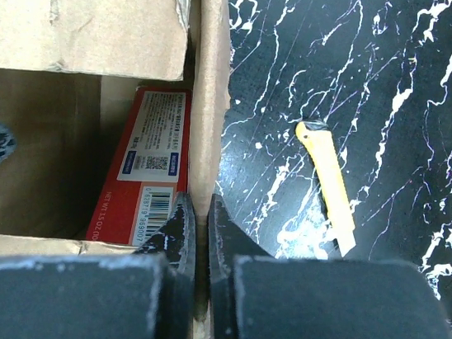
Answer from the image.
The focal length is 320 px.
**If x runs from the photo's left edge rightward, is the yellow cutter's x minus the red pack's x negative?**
No

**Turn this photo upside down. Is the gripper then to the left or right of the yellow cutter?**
Right

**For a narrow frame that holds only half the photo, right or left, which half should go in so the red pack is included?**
Left

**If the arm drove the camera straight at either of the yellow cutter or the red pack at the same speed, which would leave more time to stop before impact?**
The yellow cutter

